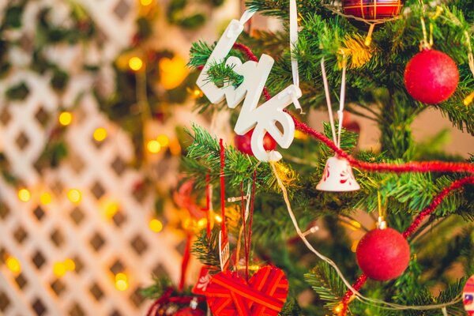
1. How long is the white love ornament @ (252, 95) in actual size in mm? Reply in plain English.
Taking its longest dimension, the white love ornament @ (252, 95) measures about 156 millimeters.
2. How long is the white ceramic bell ornament @ (336, 163) in actual size in mm? Reply in plain English.
Taking its longest dimension, the white ceramic bell ornament @ (336, 163) measures about 142 millimeters.
3. how wide is the red bauble ornament @ (431, 77), more than 100 millimeters? (yes/no)
no
4. Can you tell how far the white ceramic bell ornament @ (336, 163) is from the camera in mm? Reply in plain English.
Seen from the camera, the white ceramic bell ornament @ (336, 163) lies at a depth of 836 millimeters.
5. Work out how far the white ceramic bell ornament @ (336, 163) is from the red bauble ornament @ (431, 77). Give it in mm. Reply in plain English.
The distance separating the white ceramic bell ornament @ (336, 163) and the red bauble ornament @ (431, 77) is roughly 134 millimeters.
